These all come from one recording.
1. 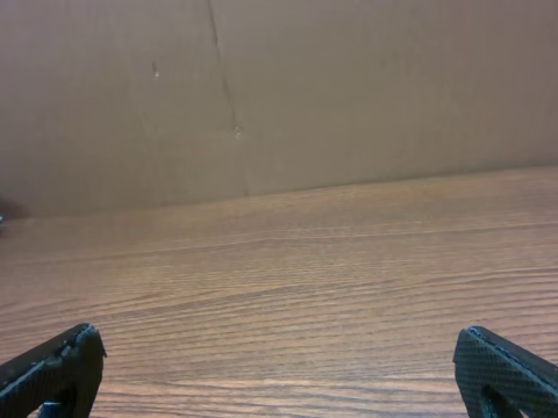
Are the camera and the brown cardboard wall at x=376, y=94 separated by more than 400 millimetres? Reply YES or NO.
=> YES
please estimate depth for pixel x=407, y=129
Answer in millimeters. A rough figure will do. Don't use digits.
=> five hundred seventy-six millimetres
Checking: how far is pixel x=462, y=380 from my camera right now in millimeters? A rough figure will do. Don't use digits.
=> ninety-three millimetres
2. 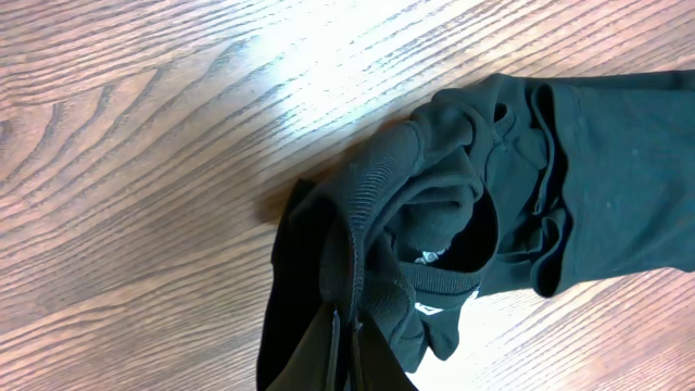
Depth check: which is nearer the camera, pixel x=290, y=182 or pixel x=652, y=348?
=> pixel x=290, y=182
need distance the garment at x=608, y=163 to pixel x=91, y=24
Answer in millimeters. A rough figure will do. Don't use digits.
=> three hundred seventy-six millimetres
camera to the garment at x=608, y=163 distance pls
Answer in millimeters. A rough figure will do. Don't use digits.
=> two hundred eighty-one millimetres
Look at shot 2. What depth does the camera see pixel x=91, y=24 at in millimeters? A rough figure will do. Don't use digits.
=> two hundred six millimetres
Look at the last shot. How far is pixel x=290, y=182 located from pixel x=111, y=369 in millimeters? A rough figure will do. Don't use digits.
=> one hundred eighty-seven millimetres
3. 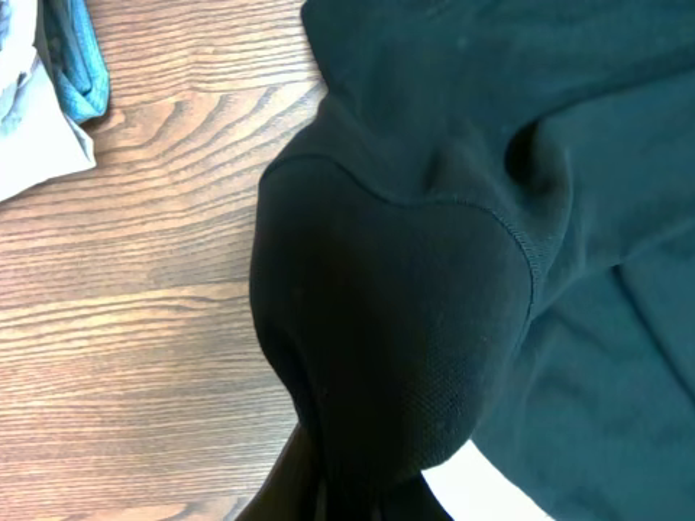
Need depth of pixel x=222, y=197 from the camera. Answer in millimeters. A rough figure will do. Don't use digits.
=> three hundred fourteen millimetres
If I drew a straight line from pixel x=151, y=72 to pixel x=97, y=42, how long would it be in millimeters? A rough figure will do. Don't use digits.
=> thirty-nine millimetres
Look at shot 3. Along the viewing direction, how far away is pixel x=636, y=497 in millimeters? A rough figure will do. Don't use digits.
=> two hundred ninety-two millimetres
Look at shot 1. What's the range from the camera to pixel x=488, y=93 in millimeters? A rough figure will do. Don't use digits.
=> five hundred forty-two millimetres
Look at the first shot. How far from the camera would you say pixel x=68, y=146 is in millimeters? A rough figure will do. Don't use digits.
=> six hundred twenty-seven millimetres
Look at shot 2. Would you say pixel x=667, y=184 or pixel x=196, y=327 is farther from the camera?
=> pixel x=667, y=184
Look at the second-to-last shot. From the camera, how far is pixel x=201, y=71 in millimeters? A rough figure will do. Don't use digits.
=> two hundred twenty-three millimetres
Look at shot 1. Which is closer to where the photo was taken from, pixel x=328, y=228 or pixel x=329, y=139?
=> pixel x=328, y=228
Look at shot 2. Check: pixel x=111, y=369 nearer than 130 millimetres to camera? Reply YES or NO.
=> NO
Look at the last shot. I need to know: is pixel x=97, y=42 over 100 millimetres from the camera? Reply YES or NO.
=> YES
